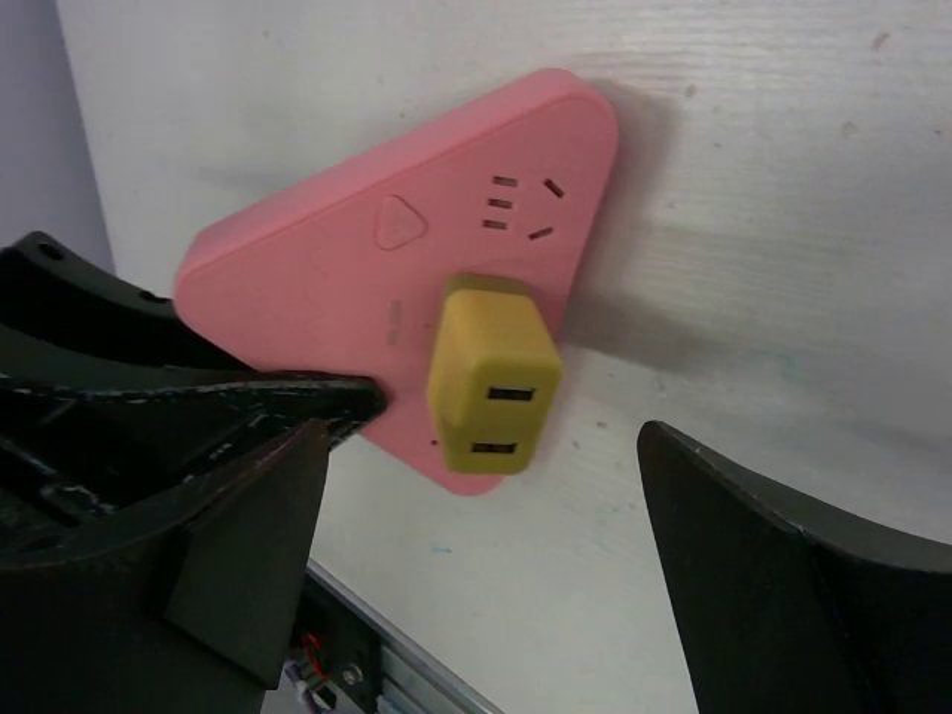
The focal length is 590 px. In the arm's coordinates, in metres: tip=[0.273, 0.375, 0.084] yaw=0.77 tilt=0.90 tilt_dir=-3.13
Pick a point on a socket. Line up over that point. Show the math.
Socket: at (329, 274)
Going straight down, the gripper lands at: (486, 434)
Gap right in the image ≈ -0.052 m
Gap up in the image ≈ 0.037 m
Image right, in the arm's axes = (cos(yaw), sin(yaw)) = (cos(0.77), sin(0.77)) = (0.718, 0.696)
Image up, in the arm's axes = (-sin(yaw), cos(yaw)) = (-0.696, 0.718)
Move = gap right × image right + gap up × image up = -0.052 × (0.718, 0.696) + 0.037 × (-0.696, 0.718) = (-0.063, -0.010) m
Goal = tip + move = (0.273, 0.375) + (-0.063, -0.010) = (0.210, 0.365) m
Length of the move = √((-0.063)² + (-0.010)²) = 0.064 m
Lined up before moving (within 0.02 m)? 0.064 ≥ 0.02, so no
